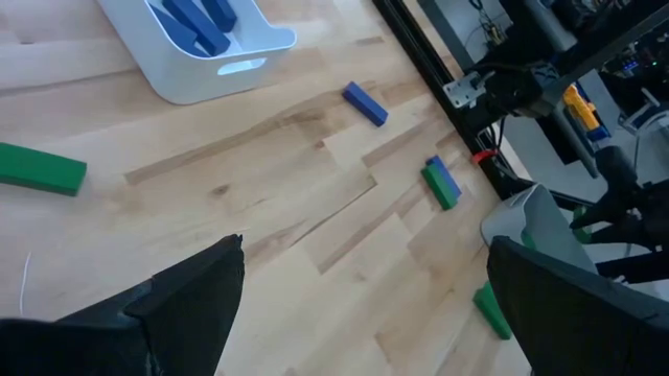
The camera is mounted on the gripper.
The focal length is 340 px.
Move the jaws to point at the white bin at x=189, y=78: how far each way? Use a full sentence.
You point straight at the white bin at x=189, y=78 after moving 14.2 centimetres to the left and 4.7 centimetres up.
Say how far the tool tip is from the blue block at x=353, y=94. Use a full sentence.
Distance from the claw tips to the blue block at x=353, y=94 is estimated at 40.6 centimetres.
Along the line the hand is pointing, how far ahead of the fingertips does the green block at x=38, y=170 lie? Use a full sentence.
Moving straight along its axis, the tool tip reaches the level of the green block at x=38, y=170 after 13.1 centimetres.
